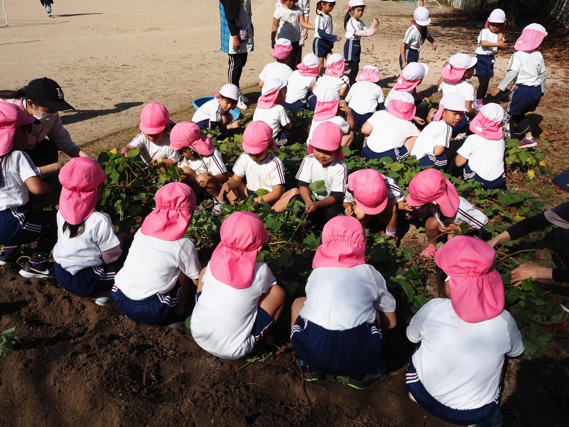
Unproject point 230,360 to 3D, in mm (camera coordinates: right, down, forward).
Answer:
(-351, 951, 2797)

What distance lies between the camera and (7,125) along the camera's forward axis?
11.6 feet

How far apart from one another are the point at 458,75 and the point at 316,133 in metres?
3.29

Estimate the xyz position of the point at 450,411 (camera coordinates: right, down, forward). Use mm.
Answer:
(883, 1053, 2297)

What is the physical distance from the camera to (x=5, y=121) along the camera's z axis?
3521mm

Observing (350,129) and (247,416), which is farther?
(350,129)

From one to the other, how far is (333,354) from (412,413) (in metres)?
0.65

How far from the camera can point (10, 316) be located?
9.94 ft

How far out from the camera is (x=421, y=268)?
11.6ft

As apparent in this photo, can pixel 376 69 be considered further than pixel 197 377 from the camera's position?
Yes

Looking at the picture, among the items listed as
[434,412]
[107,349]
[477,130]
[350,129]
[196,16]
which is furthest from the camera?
[196,16]

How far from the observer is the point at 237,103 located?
22.8ft

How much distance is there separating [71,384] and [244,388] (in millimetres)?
1020

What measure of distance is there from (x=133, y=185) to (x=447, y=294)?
3077mm

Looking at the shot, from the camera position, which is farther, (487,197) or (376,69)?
(376,69)

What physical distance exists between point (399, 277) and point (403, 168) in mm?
1734

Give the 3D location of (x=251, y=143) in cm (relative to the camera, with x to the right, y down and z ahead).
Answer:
(-30, -63, 388)

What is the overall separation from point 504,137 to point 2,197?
582cm

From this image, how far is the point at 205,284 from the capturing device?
2.55 metres

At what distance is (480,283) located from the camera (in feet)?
7.11

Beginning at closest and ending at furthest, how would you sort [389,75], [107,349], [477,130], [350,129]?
1. [107,349]
2. [477,130]
3. [350,129]
4. [389,75]

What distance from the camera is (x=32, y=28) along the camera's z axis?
12594 mm

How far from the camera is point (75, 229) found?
2967mm
